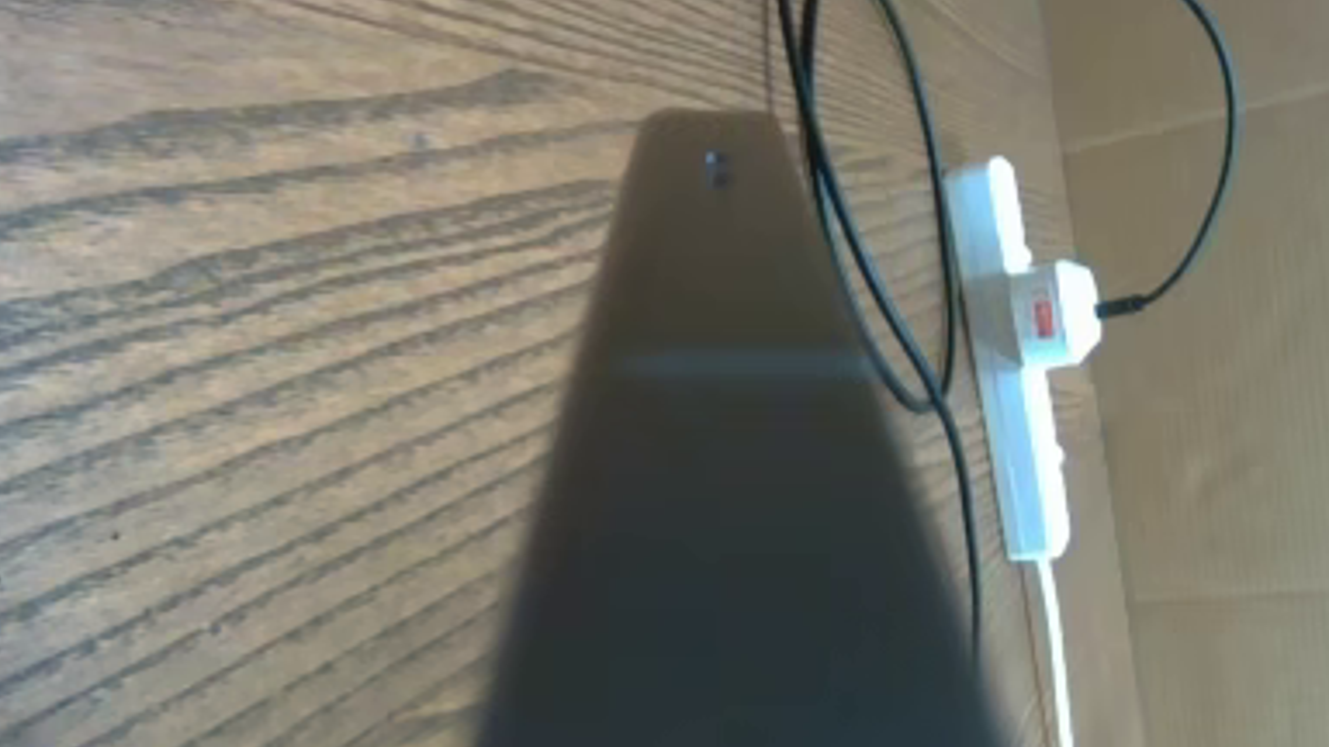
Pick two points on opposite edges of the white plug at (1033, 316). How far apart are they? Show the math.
Real size ≈ 19.1 cm
Opposite edges: (1008, 164), (1068, 523)
Size in pixels = sqrt((1068 - 1008)^2 + (523 - 164)^2) = 364 px
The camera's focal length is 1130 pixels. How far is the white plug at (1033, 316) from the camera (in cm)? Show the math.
Depth = focal length * real size / size in pixels = 1130 * 19.1 / 364 = 59.3 cm
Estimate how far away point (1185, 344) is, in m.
0.900
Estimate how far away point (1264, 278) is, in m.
0.863
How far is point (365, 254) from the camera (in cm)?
19.8
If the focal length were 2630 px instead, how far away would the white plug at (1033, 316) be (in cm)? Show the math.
Depth = focal length * real size / size in pixels = 2630 * 19.1 / 364 = 138.0 cm
